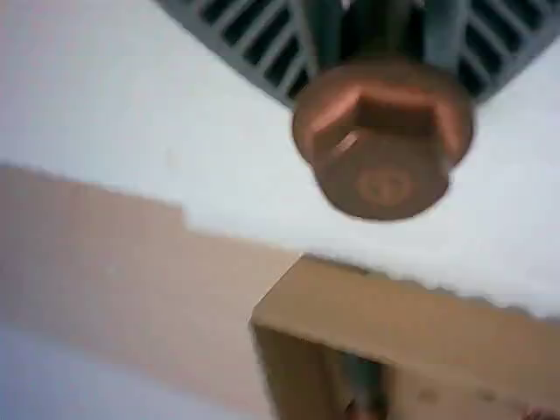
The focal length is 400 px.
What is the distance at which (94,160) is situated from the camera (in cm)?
27.7

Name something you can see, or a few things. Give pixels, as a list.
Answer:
- copper-coloured hex-head metal bolt (383,144)
